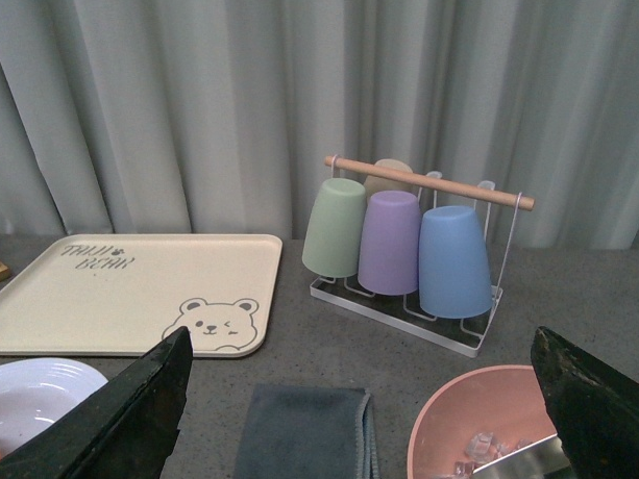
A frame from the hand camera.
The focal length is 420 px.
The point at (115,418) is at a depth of 6.9 cm.
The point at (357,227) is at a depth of 49.0 cm.
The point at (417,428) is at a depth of 28.0 cm.
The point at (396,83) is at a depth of 61.6 cm.
